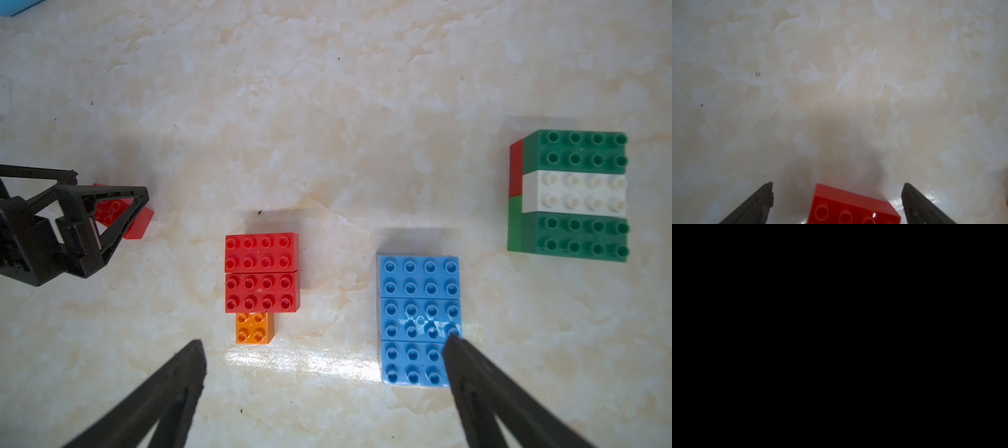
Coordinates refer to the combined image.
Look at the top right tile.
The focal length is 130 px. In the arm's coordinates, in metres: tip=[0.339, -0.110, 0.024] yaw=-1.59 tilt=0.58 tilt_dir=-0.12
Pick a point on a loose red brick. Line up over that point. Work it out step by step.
Loose red brick: pixel (851, 214)
Going straight down, the gripper lands at: (838, 191)
Offset right in the picture ≈ 0.008 m
Offset up in the picture ≈ -0.012 m
Picture right, in the arm's axes = (cos(yaw), sin(yaw)) = (cos(-1.59), sin(-1.59)) = (-0.019, -1.000)
Picture up, in the arm's axes = (-sin(yaw), cos(yaw)) = (1.000, -0.019)
Move = offset right × picture right + offset up × picture up = 0.008 × (-0.019, -1.000) + (-0.012) × (1.000, -0.019) = (-0.012, -0.008) m
Target = tip + move = (0.339, -0.110) + (-0.012, -0.008) = (0.327, -0.118) m
Distance to move = √((-0.012)² + (-0.008)²) = 0.014 m
Lined up to begin with (within 0.02 m)? 0.014 < 0.02, so yes
